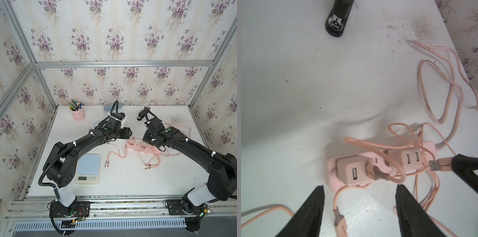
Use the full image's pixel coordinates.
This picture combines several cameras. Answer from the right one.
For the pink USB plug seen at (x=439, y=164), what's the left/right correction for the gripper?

9.6 cm right

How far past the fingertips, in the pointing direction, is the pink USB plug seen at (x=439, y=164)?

5.8 cm

